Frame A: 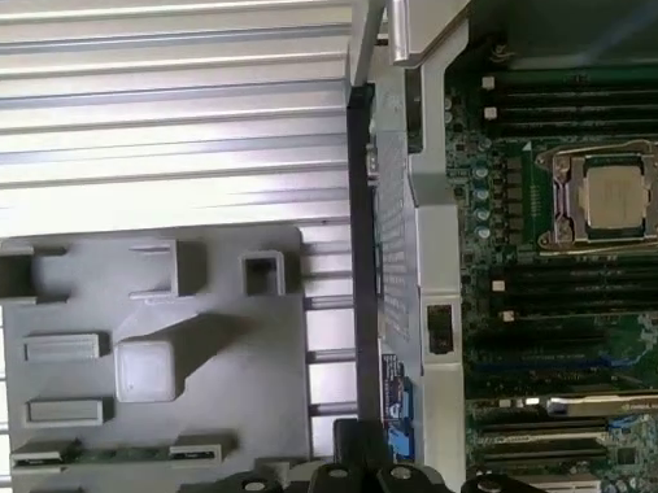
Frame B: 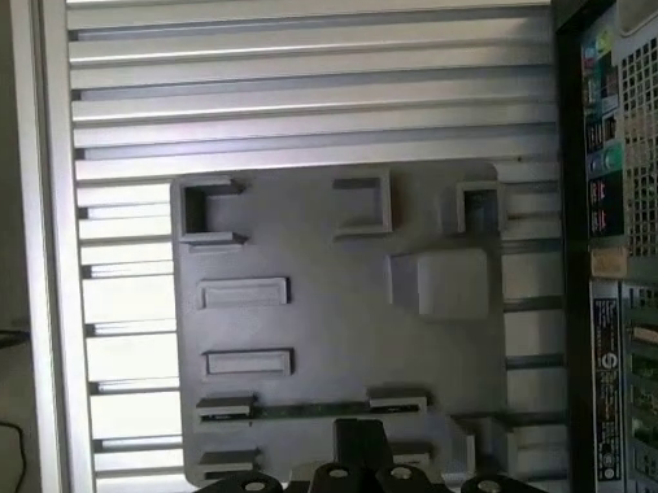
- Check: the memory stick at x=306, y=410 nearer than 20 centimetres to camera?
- Nope.
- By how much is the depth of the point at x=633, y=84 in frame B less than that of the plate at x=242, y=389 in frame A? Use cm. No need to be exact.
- 8 centimetres.
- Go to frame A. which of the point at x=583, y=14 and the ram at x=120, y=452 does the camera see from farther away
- The ram at x=120, y=452.
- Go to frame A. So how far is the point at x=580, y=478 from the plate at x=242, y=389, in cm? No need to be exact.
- 24 centimetres.
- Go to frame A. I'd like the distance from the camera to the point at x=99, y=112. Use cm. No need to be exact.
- 38 centimetres.
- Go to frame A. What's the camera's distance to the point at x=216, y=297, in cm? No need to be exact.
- 36 centimetres.
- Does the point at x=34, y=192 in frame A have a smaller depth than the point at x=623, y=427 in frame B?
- Nope.
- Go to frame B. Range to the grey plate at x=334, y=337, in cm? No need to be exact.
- 33 centimetres.
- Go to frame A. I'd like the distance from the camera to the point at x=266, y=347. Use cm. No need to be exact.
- 37 centimetres.
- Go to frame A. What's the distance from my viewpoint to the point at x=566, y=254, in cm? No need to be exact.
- 36 centimetres.
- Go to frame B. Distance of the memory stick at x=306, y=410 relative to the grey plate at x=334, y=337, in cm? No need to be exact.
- 5 centimetres.
